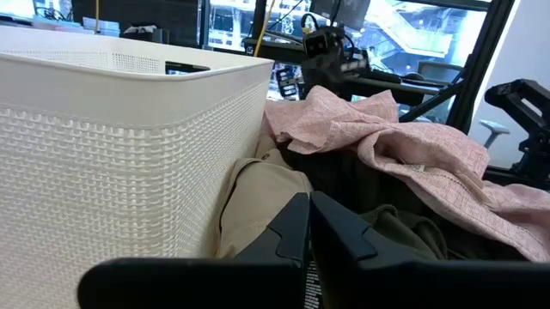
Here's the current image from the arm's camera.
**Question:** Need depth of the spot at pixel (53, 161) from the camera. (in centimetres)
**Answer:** ~14 cm

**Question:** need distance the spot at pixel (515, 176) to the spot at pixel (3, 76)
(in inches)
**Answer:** ~36 in

